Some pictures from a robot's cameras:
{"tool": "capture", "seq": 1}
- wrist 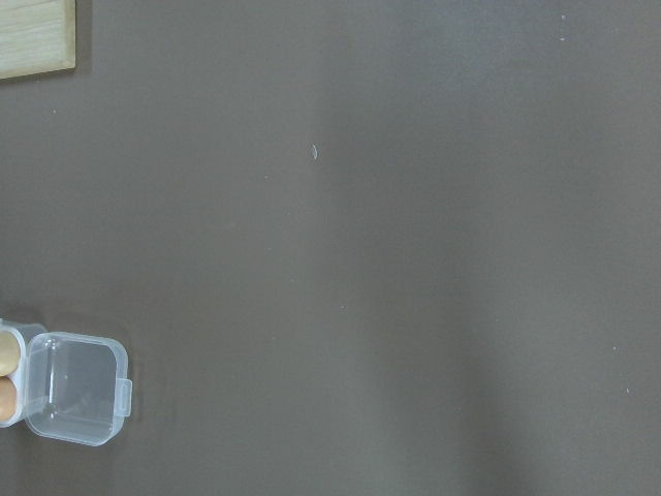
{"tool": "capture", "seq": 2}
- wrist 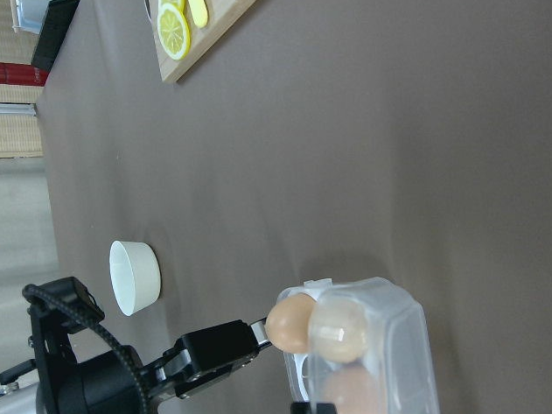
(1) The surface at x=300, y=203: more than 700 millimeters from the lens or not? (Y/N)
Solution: N
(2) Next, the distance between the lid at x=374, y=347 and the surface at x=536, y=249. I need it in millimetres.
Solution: around 99 millimeters
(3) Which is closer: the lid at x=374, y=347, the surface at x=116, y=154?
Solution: the lid at x=374, y=347
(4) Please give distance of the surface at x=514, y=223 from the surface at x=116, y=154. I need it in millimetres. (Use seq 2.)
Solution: around 678 millimeters
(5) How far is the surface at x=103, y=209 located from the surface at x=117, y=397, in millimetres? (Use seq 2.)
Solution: around 629 millimeters
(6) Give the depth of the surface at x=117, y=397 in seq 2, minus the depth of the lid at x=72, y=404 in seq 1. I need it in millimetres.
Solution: -199 millimeters
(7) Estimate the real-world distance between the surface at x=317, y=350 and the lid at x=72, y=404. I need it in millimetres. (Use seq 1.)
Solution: around 271 millimeters
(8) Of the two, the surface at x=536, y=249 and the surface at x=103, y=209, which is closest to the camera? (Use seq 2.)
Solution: the surface at x=536, y=249
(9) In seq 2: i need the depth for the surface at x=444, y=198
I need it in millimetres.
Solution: around 247 millimeters
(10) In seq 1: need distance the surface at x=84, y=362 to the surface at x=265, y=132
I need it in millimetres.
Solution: around 297 millimeters
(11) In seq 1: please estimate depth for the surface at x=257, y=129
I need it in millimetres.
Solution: around 438 millimeters
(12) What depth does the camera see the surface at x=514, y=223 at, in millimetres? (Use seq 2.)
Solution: around 217 millimeters
